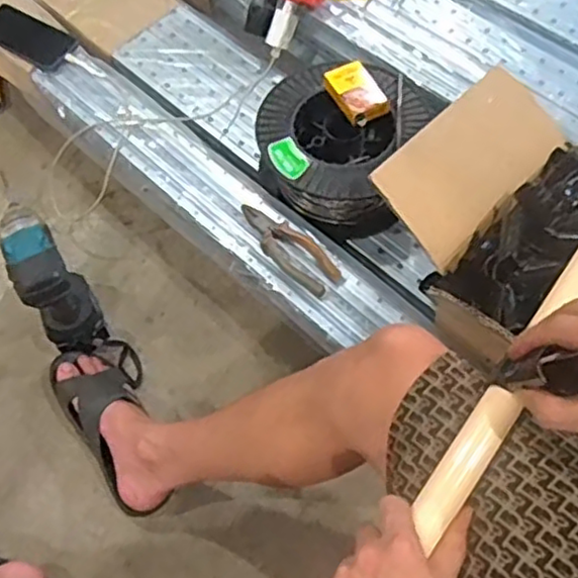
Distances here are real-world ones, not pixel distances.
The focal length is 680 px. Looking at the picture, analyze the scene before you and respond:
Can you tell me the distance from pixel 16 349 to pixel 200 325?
276mm

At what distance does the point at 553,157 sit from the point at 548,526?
54.6cm

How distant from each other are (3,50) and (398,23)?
24.36 inches

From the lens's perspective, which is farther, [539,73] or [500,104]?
[539,73]

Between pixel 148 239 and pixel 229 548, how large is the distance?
0.490 metres

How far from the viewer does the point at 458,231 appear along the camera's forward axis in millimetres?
823

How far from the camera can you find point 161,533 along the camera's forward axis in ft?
2.897

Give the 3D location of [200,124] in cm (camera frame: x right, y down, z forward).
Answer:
(-14.2, -26.3, 109.0)

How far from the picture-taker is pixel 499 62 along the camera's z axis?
1115 millimetres

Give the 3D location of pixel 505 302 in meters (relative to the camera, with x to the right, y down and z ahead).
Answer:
(0.239, 0.015, 0.766)

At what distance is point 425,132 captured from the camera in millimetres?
821

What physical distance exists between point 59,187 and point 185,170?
294 mm

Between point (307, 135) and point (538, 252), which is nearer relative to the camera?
point (538, 252)

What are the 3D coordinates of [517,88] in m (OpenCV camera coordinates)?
(0.287, -0.253, 0.876)

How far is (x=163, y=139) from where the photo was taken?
98.3 centimetres

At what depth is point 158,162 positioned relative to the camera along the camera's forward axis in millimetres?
968

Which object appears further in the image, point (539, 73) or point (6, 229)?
point (539, 73)

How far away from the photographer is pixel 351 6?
1094 millimetres

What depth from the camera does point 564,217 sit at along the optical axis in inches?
31.62

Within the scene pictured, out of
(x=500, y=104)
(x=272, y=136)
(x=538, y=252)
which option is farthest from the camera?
(x=272, y=136)

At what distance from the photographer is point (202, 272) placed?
1.056m

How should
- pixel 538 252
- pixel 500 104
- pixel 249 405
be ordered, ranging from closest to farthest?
pixel 249 405
pixel 538 252
pixel 500 104

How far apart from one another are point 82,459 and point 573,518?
0.675 metres
